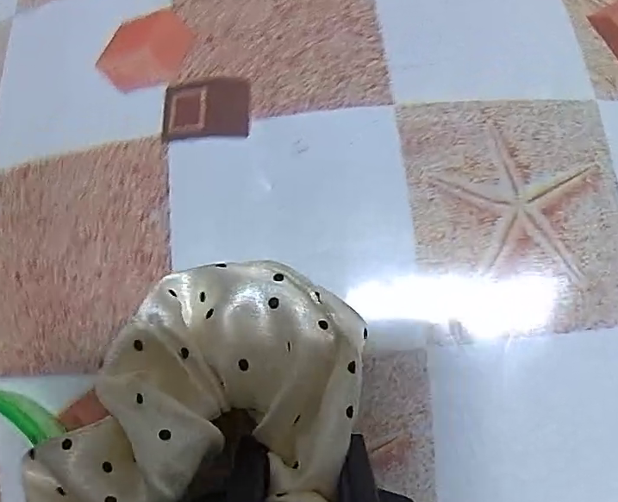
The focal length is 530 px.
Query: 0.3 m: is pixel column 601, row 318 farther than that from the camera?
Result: no
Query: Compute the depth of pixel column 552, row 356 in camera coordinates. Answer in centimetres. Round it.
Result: roughly 12 cm
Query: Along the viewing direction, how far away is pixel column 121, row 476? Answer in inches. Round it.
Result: roughly 4 in
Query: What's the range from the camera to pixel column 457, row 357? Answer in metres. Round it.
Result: roughly 0.13 m
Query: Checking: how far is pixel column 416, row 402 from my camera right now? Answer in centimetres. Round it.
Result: roughly 12 cm
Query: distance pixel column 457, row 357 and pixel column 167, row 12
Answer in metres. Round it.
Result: roughly 0.14 m
